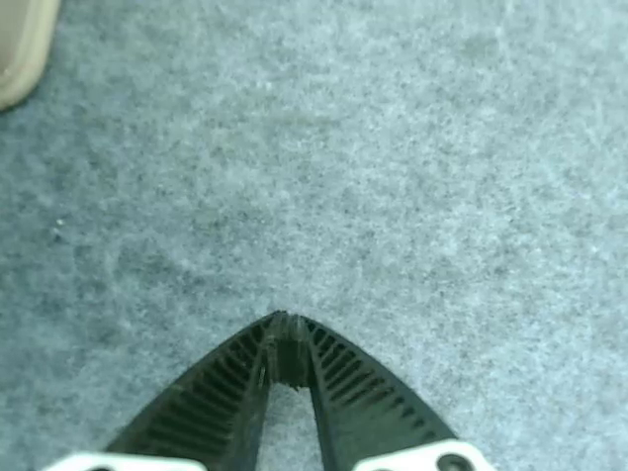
**From the camera, how far is the spot at (161, 333)? Reply in plain English.**
It's roughly 12.5 cm from the lens.

**Less than 30 cm from the camera: is that where the spot at (139, 148) is?**
Yes.

**Work out how far the spot at (15, 248) is from the spot at (422, 391). Reply in plain English.**
Just about 12.2 cm.

**What's the straight distance from the spot at (275, 323) over to the spot at (161, 333)? Reply in plain English.**
They're about 3.4 cm apart.

**What is the true 3D distance from the spot at (129, 201) to the spot at (465, 286)? Reply in plain English.**
The distance is about 10.2 cm.

**Camera distance of the spot at (129, 201)? Reply in plain English.**
Approximately 12.7 cm.

